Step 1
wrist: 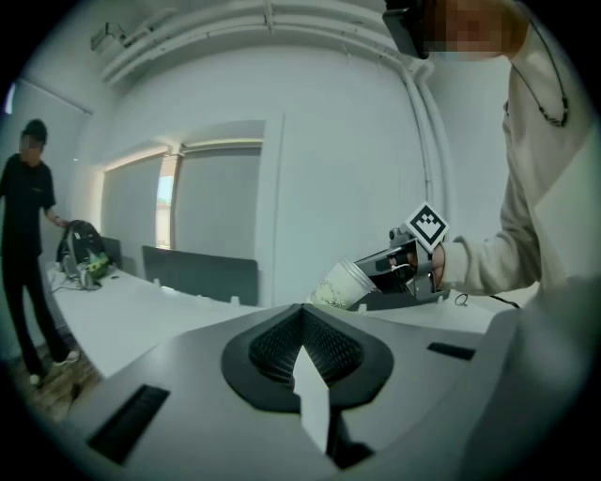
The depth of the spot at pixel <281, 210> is 756mm.
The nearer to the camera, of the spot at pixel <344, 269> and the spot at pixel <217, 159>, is the spot at pixel <344, 269>.
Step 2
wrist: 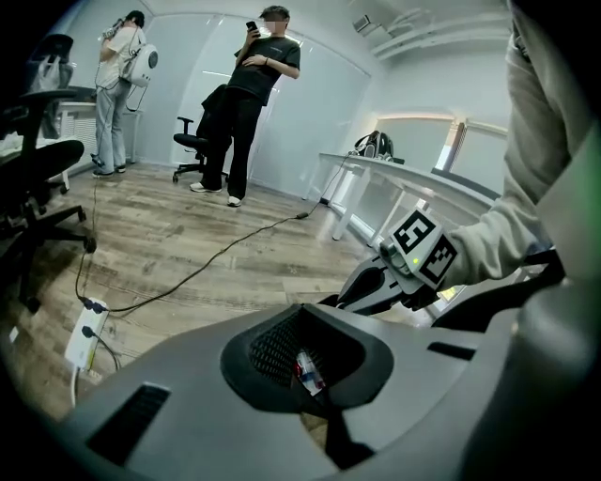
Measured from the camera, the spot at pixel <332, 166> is 2063mm away.
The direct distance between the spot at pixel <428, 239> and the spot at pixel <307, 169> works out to 2147mm.
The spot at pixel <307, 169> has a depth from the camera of 2006mm.
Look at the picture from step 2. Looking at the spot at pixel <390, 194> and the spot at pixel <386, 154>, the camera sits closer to the spot at pixel <386, 154>.
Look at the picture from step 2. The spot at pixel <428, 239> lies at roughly 134mm from the camera.
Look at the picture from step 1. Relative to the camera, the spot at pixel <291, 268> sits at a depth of 763mm.
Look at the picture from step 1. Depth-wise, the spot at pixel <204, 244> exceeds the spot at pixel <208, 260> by 199mm.
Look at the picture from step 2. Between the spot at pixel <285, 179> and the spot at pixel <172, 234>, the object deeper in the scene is the spot at pixel <285, 179>.
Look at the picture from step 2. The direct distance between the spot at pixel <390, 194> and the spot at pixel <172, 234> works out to 2047mm.
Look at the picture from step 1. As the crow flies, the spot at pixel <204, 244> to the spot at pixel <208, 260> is 271mm.
